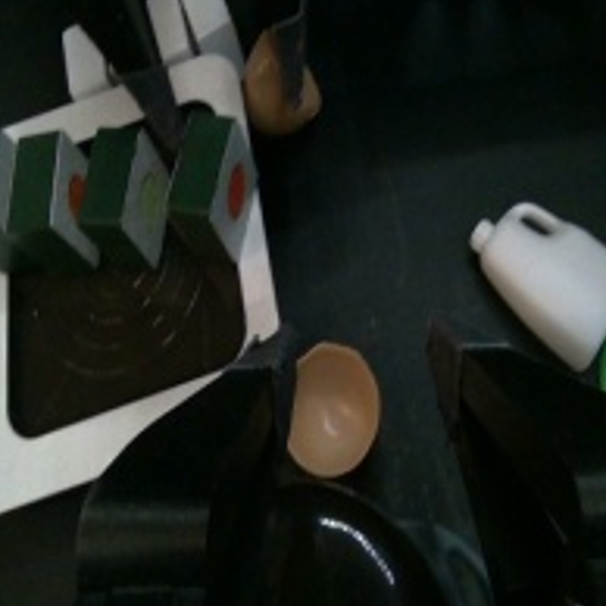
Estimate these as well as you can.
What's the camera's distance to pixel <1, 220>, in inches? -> 8.8 in.
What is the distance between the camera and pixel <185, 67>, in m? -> 0.271 m.
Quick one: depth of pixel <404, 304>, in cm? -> 24.6 cm.
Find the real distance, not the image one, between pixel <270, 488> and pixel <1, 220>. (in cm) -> 17.4 cm.
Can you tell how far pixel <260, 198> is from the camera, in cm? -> 27.8 cm.
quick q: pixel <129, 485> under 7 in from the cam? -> Yes.
